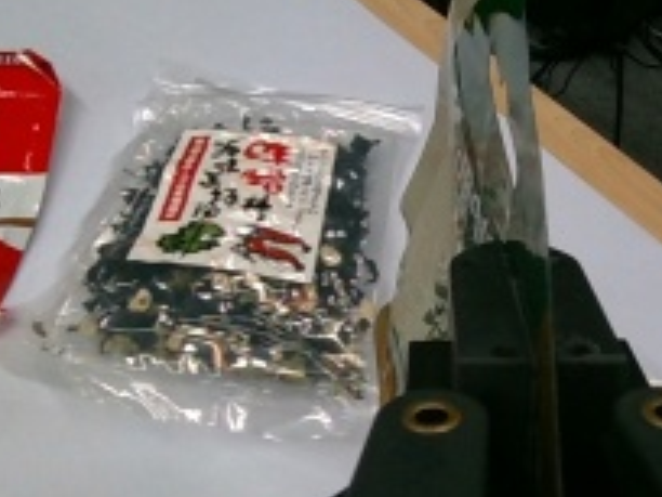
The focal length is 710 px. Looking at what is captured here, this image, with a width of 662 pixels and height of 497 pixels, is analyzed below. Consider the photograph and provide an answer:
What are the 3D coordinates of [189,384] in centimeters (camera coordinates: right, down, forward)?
(-6.8, 6.8, 36.8)

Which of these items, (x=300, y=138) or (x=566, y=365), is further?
(x=300, y=138)

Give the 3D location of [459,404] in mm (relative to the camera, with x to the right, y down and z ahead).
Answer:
(13, 16, 72)

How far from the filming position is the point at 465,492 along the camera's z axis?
0.06m

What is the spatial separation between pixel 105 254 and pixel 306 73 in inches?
9.01

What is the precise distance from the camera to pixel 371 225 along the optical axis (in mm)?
436

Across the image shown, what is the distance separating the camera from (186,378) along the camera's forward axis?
14.51 inches

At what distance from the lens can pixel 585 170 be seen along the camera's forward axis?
20.54 inches

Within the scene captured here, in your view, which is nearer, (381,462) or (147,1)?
(381,462)

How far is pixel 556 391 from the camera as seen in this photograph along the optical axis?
0.241ft

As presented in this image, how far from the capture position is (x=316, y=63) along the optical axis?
0.57 meters

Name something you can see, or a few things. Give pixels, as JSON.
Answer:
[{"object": "pouch", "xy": [498, 138]}, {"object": "clear bag", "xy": [225, 251]}]

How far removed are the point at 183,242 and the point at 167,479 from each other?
128mm

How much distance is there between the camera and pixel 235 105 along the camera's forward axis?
1.663 ft

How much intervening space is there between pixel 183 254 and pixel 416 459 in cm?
35.0

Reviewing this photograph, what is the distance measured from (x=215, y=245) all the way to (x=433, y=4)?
1.44 meters

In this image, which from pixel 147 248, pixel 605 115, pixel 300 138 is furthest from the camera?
pixel 605 115

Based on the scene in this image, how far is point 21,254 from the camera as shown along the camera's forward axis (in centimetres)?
43.2
